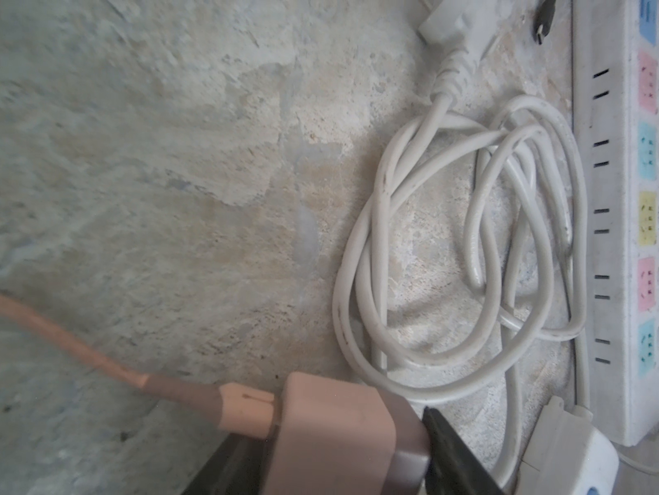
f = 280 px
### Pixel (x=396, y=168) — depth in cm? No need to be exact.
11

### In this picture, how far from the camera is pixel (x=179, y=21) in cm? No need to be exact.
9

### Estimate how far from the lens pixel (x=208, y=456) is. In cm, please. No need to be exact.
9

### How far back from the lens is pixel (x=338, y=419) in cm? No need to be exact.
7

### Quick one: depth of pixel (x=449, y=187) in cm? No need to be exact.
14

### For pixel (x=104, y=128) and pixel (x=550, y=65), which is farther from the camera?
pixel (x=550, y=65)

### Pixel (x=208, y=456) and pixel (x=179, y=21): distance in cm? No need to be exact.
13

